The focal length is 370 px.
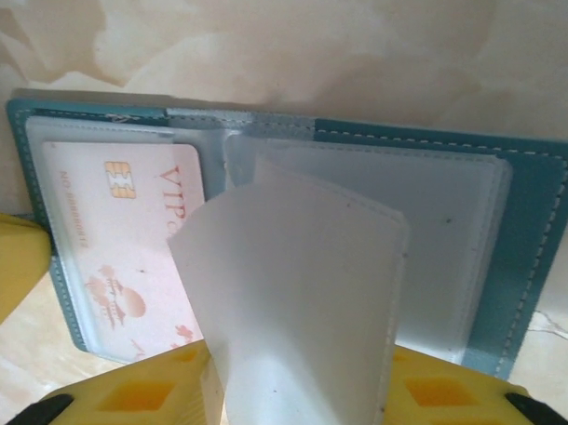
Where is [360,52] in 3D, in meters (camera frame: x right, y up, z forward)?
(0.018, 0.038, 0.086)

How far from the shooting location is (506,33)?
3.05 inches

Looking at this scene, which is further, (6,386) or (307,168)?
(6,386)

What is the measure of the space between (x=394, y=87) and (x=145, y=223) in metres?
0.080

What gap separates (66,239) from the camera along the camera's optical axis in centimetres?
12.6

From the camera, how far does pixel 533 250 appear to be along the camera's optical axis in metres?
0.093

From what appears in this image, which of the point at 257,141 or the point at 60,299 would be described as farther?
the point at 60,299

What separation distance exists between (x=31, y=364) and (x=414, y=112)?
20.4cm

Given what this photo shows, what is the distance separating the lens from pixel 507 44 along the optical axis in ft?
0.256

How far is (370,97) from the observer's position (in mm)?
90

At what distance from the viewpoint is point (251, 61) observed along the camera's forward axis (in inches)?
3.70

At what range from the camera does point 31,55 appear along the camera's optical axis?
11.0cm

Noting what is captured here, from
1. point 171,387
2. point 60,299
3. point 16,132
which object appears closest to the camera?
point 171,387

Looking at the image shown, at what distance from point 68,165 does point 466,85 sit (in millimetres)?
114

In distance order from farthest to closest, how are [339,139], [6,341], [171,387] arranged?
[6,341] → [339,139] → [171,387]

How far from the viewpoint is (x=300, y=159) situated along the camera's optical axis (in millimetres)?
99

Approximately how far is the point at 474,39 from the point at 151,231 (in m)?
0.099

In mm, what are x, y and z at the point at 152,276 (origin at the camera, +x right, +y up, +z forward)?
(-43, -21, 120)

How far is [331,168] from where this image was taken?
0.323ft

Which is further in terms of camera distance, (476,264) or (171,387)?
(476,264)

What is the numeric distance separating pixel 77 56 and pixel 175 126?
0.038 meters

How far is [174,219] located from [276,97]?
0.046 m

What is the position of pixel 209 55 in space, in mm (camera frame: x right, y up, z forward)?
(-20, 41, 96)
